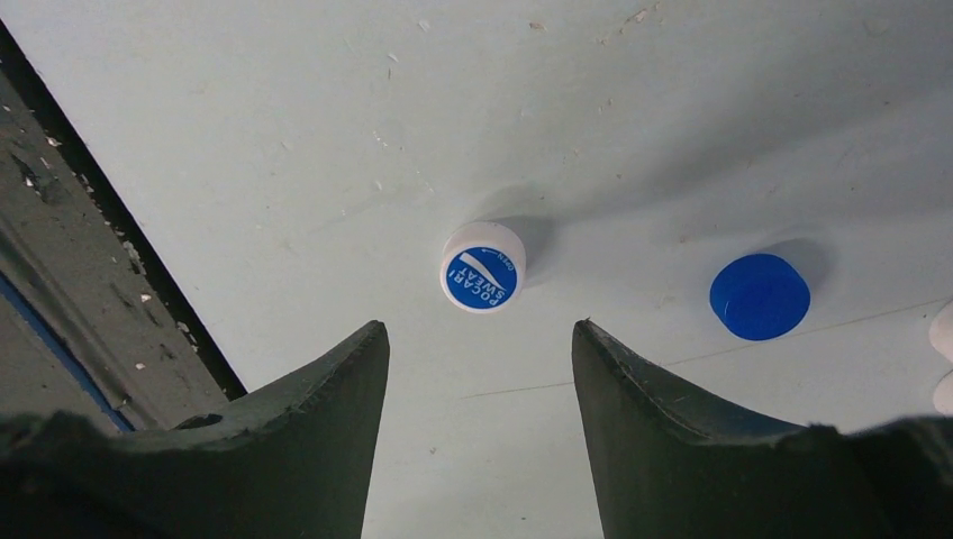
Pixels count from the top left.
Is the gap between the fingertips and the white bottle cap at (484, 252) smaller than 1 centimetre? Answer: no
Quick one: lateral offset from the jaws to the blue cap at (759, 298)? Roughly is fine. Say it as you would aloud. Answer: ten centimetres right
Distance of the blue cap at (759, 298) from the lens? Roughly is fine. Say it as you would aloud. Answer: seventeen centimetres
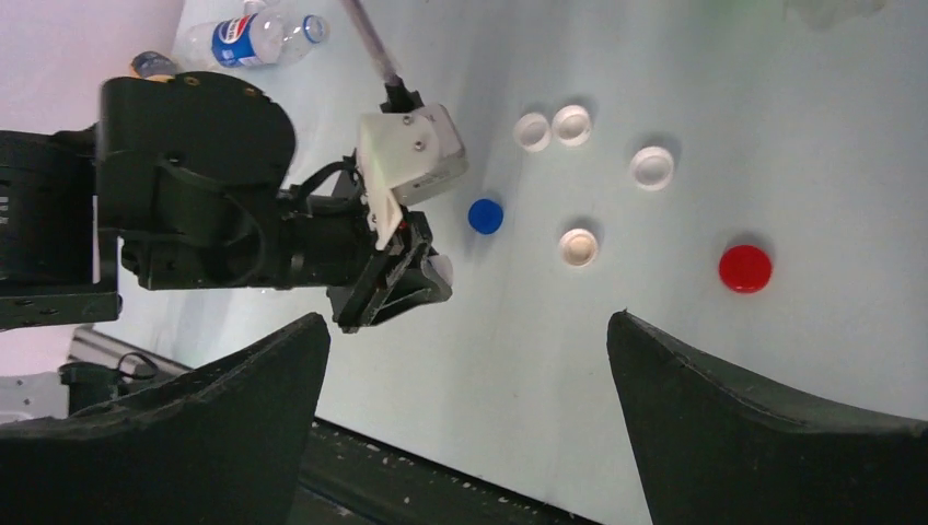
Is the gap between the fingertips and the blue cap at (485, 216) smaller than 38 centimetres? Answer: yes
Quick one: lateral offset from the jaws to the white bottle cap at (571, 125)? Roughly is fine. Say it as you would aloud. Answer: nine centimetres right
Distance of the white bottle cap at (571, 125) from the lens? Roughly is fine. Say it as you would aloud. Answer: thirty-nine centimetres
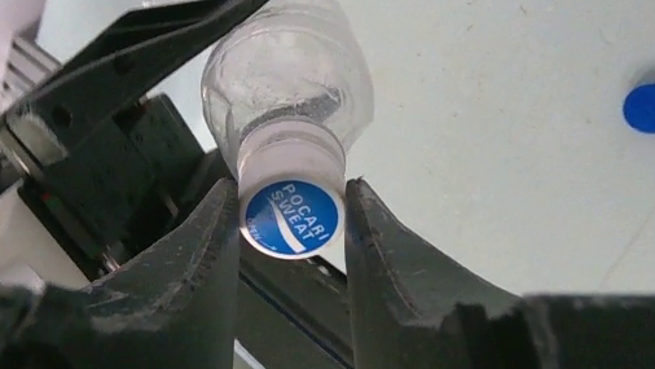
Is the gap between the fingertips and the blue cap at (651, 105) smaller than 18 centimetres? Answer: no
